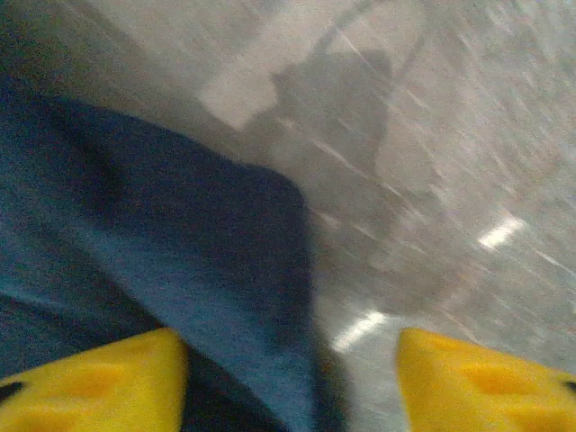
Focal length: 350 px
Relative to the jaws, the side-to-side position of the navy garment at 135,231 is 3.8 centimetres to the left.
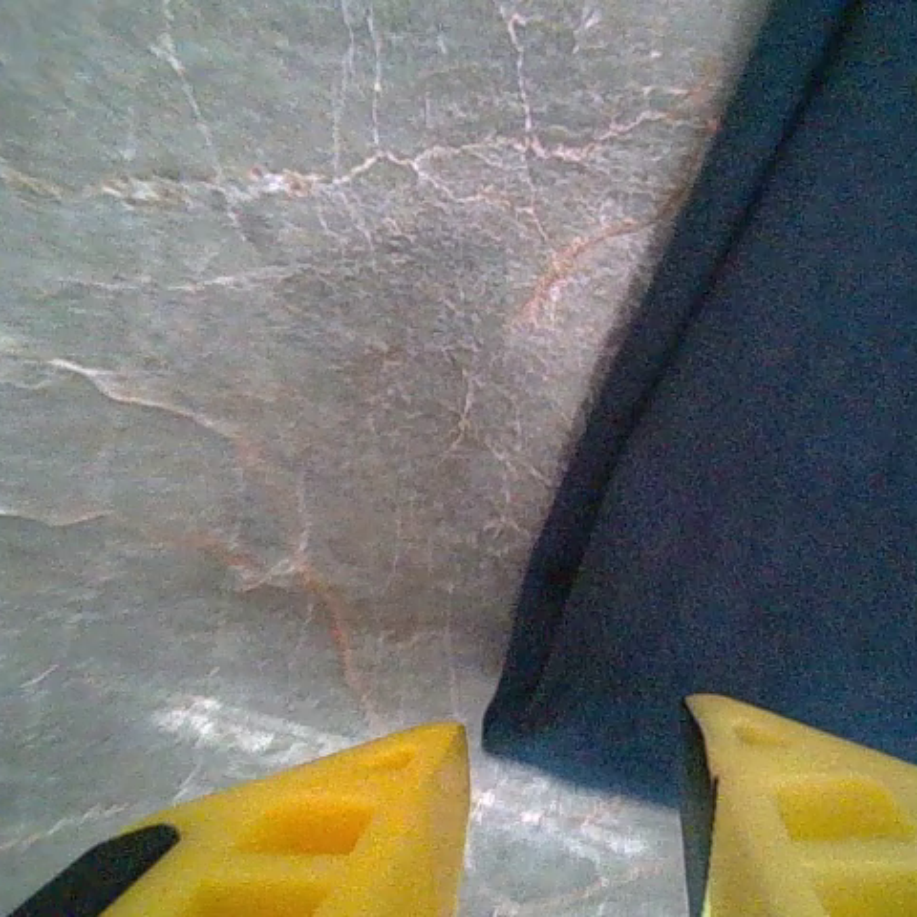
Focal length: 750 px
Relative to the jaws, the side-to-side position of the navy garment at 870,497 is 4.9 centimetres to the right.
